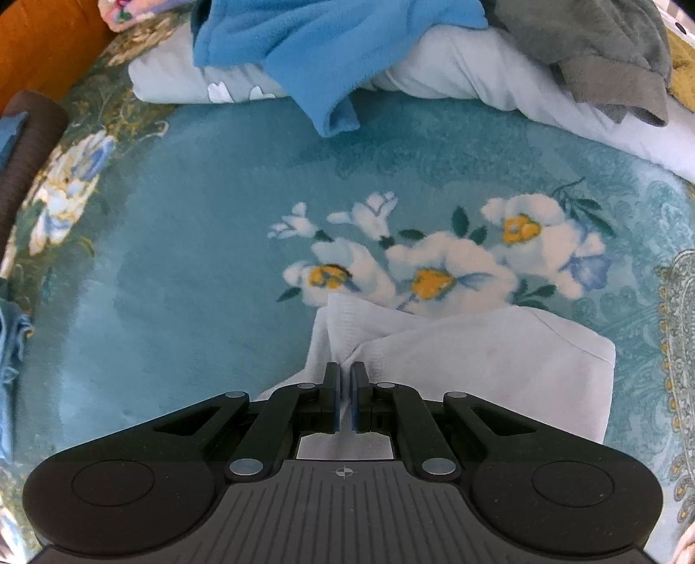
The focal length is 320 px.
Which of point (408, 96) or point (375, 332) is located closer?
point (375, 332)

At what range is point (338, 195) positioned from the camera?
224 millimetres

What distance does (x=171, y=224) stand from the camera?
0.243 metres

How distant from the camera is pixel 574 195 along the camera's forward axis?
0.193 meters

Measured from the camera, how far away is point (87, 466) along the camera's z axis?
0.044m

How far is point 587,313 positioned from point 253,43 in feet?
0.969

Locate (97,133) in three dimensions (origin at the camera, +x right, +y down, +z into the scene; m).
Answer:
(-0.364, -0.243, 0.330)

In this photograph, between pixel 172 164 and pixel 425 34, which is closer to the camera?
pixel 425 34

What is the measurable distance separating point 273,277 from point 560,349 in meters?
0.177

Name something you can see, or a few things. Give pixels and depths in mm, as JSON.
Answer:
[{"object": "pale grey garment", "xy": [492, 365], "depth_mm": 137}, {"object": "bright blue fleece", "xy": [313, 48], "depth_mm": 177}]

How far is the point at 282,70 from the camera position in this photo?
18.9cm

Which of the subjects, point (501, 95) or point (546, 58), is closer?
point (546, 58)

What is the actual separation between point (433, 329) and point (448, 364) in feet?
0.060

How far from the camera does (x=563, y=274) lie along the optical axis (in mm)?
179

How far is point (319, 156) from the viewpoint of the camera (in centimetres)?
23.7

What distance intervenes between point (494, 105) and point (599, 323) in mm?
188

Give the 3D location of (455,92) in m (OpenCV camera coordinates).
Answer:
(0.092, -0.170, 0.220)

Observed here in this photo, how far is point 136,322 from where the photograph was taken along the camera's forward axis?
0.724 ft
